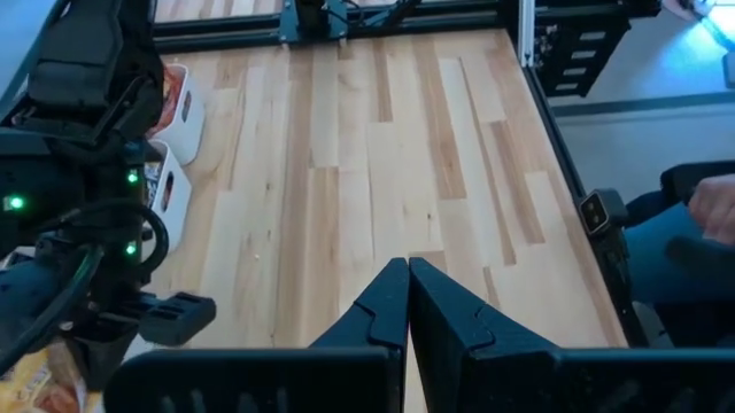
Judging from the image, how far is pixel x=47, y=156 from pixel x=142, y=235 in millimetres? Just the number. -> 96
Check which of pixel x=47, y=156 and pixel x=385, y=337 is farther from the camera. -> pixel x=47, y=156
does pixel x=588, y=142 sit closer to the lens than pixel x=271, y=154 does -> no
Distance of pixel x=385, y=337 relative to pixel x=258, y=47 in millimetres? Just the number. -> 747
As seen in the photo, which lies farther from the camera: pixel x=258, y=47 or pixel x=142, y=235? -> pixel x=258, y=47
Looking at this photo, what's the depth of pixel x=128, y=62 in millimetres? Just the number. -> 274
